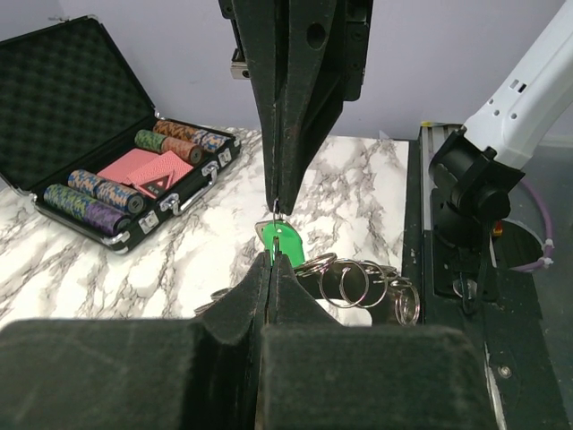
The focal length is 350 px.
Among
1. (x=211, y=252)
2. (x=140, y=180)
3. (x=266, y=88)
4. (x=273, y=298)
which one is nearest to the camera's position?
(x=273, y=298)

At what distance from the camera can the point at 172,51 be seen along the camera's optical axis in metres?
0.717

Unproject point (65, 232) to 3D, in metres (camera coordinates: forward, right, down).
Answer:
(0.545, -0.350, 0.021)

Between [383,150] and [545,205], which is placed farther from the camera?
[383,150]

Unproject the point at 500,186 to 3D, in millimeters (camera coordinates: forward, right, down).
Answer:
(373, 227, -35)

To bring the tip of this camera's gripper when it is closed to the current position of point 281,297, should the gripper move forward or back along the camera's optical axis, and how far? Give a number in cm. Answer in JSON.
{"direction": "back", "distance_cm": 5.3}

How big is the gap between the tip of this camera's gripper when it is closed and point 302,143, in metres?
0.061

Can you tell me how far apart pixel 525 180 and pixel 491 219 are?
22.7cm

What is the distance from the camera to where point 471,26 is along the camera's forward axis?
1.842 feet

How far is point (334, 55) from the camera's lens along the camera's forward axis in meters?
0.173

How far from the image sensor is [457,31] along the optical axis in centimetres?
57.1

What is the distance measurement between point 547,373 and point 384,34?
54.4cm

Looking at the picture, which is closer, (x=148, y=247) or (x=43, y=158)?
(x=148, y=247)

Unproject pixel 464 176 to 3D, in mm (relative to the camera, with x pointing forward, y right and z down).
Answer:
(374, 188, -45)

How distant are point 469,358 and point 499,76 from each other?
0.718 metres

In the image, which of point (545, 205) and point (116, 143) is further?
point (116, 143)

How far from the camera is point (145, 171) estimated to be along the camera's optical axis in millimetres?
597

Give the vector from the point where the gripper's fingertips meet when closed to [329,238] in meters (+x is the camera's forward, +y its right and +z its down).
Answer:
(0.350, 0.063, 0.009)

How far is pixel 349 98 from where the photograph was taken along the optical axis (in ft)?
0.671

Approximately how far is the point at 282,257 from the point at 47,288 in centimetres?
46.4

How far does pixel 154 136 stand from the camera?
653 mm

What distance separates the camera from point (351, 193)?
567 mm

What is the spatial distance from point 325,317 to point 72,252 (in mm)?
541

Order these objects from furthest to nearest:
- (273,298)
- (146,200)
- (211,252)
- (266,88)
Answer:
(146,200) → (211,252) → (266,88) → (273,298)

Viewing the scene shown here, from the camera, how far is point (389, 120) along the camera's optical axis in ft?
2.319

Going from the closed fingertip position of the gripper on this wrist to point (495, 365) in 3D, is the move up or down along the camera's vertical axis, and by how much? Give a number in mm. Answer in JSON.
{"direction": "down", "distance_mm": 130}

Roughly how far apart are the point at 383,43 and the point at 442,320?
18.67 inches
